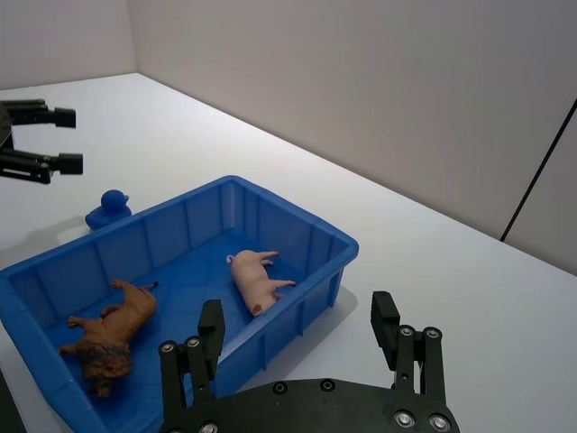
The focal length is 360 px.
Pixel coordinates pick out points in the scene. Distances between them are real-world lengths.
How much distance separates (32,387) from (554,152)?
547 mm

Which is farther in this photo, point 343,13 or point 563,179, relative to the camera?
point 343,13

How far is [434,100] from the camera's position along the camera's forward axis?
463 mm

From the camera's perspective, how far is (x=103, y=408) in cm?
25.7

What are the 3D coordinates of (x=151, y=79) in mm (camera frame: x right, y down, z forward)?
(-346, -353, 907)

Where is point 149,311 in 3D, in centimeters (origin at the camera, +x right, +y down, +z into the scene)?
(-11.6, 8.0, 30.0)

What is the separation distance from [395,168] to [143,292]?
398mm

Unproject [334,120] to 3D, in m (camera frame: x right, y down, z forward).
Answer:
(0.080, -0.160, 0.588)

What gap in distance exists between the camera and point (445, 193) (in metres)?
0.50

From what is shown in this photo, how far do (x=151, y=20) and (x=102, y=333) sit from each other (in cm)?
84.1

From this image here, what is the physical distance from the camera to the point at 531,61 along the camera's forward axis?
1.232 ft

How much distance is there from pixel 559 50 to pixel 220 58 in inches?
22.60

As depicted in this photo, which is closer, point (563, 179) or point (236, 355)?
point (236, 355)

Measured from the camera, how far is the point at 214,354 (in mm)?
147

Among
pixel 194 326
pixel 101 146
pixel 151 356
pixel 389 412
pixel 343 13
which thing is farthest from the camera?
pixel 101 146

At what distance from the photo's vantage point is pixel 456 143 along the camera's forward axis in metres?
0.46

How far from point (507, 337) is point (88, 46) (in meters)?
1.03

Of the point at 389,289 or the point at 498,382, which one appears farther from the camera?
the point at 389,289

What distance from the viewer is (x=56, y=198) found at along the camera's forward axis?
47.6 centimetres

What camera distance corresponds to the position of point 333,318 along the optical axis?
1.115ft

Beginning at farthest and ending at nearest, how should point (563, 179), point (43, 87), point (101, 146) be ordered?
point (43, 87) > point (101, 146) > point (563, 179)

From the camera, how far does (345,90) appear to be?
0.55m

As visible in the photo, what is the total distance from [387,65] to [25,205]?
20.44 inches
